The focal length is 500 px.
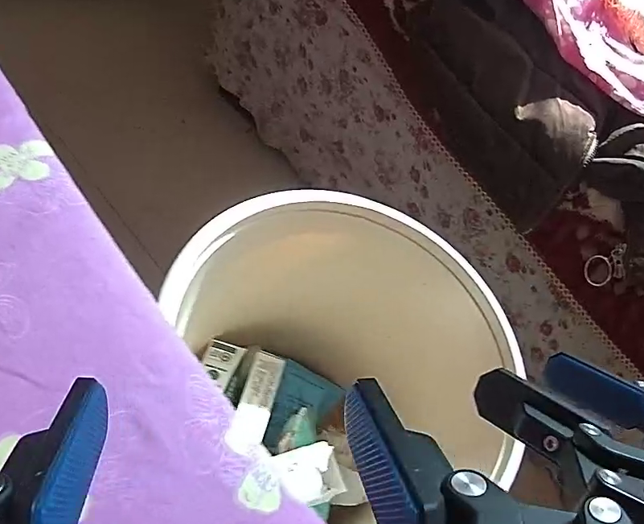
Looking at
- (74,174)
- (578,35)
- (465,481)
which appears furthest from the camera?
(74,174)

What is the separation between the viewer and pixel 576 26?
1.629ft

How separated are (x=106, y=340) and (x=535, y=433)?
15.2 cm

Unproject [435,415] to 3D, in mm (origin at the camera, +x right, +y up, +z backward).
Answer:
(104, -133, -414)

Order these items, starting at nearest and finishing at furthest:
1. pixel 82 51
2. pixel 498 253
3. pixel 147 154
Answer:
pixel 498 253, pixel 147 154, pixel 82 51

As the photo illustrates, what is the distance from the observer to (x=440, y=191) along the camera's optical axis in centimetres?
63.9

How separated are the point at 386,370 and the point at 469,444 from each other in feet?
0.456

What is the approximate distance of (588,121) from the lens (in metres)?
0.499

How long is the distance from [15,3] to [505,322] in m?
1.326

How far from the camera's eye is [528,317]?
0.613 m

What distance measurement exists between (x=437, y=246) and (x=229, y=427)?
0.868 ft

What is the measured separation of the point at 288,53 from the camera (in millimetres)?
764

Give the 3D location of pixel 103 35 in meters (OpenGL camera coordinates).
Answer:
(-0.495, 0.543, -0.998)

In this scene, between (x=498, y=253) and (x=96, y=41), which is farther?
(x=96, y=41)

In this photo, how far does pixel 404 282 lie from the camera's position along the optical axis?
16.22 inches

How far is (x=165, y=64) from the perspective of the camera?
996 mm

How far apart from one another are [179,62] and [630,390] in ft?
3.522

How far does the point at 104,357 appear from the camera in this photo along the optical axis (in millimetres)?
160

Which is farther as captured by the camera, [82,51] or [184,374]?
[82,51]

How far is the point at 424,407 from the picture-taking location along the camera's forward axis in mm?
431

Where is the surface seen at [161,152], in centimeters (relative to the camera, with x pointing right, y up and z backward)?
(-28.5, 19.9, -84.0)

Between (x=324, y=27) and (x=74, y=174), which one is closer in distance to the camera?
(x=324, y=27)

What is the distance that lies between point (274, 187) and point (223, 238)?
0.573 meters
